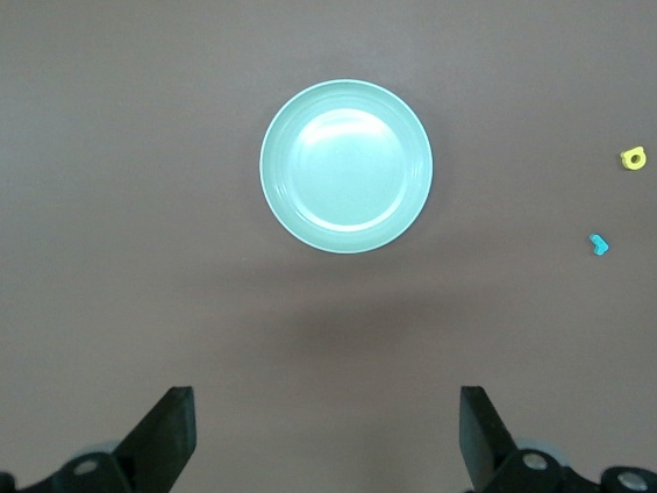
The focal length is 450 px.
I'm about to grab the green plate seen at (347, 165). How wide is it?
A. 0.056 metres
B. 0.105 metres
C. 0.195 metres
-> C
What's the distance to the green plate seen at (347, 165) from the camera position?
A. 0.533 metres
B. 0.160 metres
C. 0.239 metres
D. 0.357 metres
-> A
